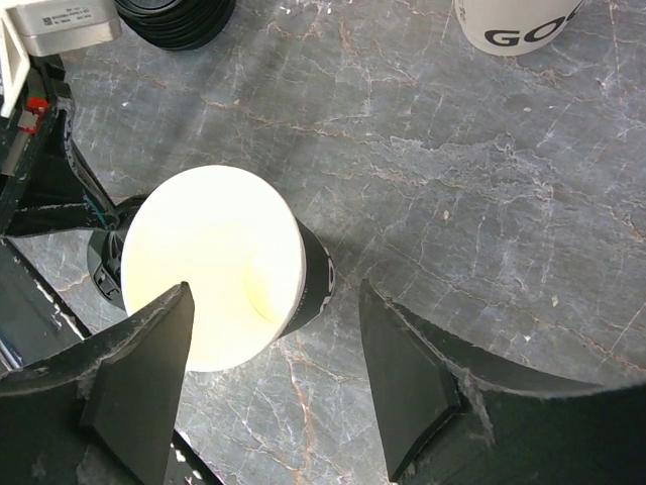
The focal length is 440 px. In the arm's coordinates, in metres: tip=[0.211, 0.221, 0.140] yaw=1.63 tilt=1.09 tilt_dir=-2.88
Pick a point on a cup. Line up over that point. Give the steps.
Cup: at (509, 27)
Going straight down, the gripper lands at: (297, 296)
Offset right in the picture ≈ 0.093 m
Offset up in the picture ≈ 0.139 m
Picture right, in the arm's axes = (cos(yaw), sin(yaw)) = (cos(1.63), sin(1.63)) = (-0.059, 0.998)
Picture up, in the arm's axes = (-sin(yaw), cos(yaw)) = (-0.998, -0.059)
Move = offset right × picture right + offset up × picture up = 0.093 × (-0.059, 0.998) + 0.139 × (-0.998, -0.059) = (-0.144, 0.085) m
New position = tip + move = (0.211, 0.221) + (-0.144, 0.085) = (0.067, 0.306) m
Distance to move = √((-0.144)² + 0.085²) = 0.167 m
Already lined up (within 0.02 m)? 0.167 ≥ 0.02, so no
